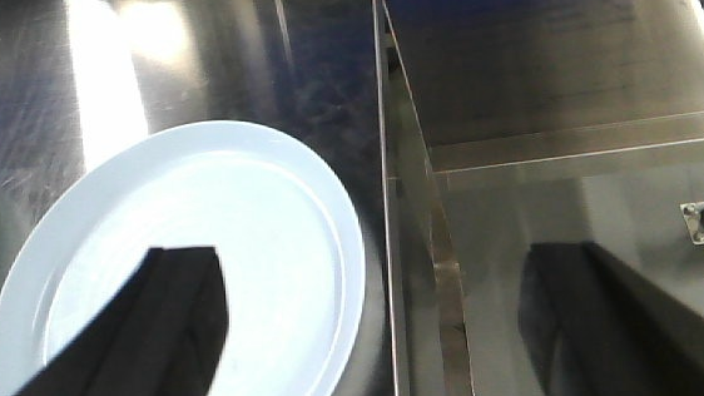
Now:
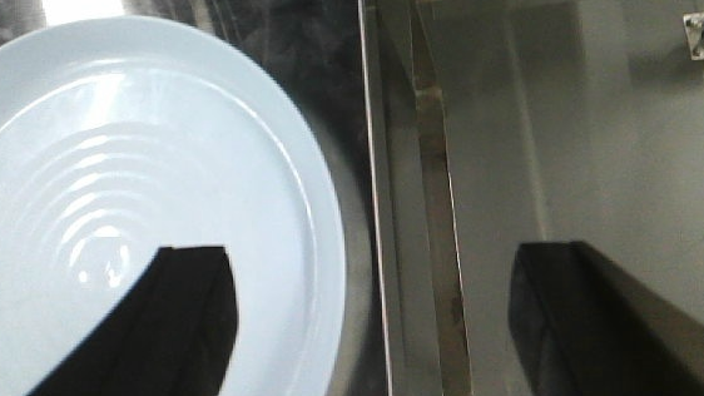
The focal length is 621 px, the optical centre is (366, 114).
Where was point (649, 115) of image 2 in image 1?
hidden
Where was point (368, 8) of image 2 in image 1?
[387, 123]
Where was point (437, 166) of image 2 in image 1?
[456, 336]
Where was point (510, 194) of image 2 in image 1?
[531, 378]
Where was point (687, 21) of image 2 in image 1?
[684, 209]
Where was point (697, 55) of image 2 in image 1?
[698, 241]
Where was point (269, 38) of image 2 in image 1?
[318, 140]
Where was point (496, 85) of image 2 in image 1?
[512, 267]
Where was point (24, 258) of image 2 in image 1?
hidden
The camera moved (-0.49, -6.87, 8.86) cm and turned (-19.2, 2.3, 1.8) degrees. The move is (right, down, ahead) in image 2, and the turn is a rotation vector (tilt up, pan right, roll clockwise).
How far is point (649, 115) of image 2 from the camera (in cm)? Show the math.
Same point in image 1: hidden, so can't triangulate
Estimated depth ≈ 99.9 cm
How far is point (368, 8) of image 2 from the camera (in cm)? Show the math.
Same point in image 1: (387, 123)
Lens distortion: small
With the camera's turn undone = (387, 123) rotated by (19.2, -2.3, -1.8) degrees = (359, -92)
Shift in y = -92 - 8 = -100 px
Pixels from centre = -92 - 114 = -206 px
Depth = (focal length × move down - pixels from centre × move ahead) / shift = (621 × (-6.87) - (-206) × 8.86) / (-100) = (-4266.27 - (-1825.16)) / (-100) = -2441.11 / (-100) = 24.4 cm
